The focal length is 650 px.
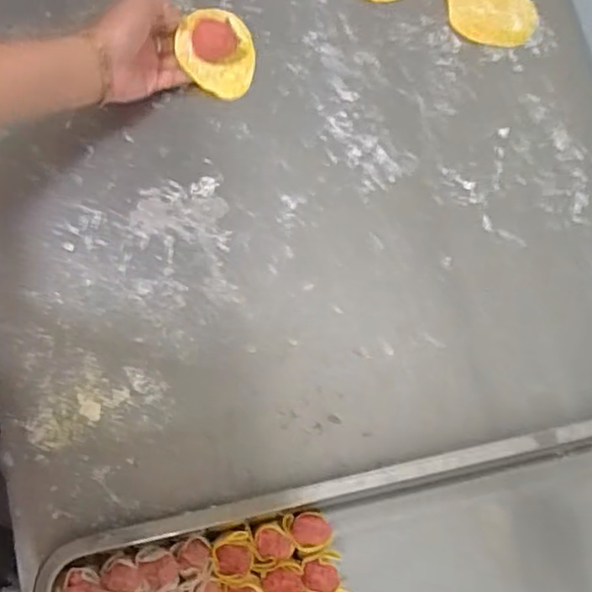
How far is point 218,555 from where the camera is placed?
476 millimetres

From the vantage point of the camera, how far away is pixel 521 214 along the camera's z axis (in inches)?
25.85

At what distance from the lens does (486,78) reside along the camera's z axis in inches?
27.09

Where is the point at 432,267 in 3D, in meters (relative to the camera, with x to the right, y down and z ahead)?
(0.112, -0.022, 0.615)

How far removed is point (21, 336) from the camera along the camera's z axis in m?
0.510

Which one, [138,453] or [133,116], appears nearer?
[138,453]

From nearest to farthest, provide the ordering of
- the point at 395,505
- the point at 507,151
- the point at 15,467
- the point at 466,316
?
the point at 15,467, the point at 395,505, the point at 466,316, the point at 507,151

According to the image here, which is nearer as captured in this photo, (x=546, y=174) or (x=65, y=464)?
(x=65, y=464)

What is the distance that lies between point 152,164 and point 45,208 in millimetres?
104

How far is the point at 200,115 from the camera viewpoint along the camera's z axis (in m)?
0.613

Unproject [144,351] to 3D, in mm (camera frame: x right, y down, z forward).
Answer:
(-129, 47, 534)

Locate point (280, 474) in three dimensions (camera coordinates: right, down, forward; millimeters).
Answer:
(-15, 148, 535)

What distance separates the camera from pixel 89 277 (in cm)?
54.2

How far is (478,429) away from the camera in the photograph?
575mm

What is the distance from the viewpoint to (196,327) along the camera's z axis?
1.807 ft

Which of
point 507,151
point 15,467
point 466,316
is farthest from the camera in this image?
point 507,151

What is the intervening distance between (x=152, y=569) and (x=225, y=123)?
395mm

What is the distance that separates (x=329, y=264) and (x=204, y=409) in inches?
6.62

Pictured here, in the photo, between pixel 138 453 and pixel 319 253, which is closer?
pixel 138 453

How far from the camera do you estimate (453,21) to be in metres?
0.704

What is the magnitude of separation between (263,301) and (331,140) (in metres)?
0.167

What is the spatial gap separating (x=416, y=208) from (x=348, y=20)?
7.97 inches

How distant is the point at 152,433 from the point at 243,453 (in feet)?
0.253
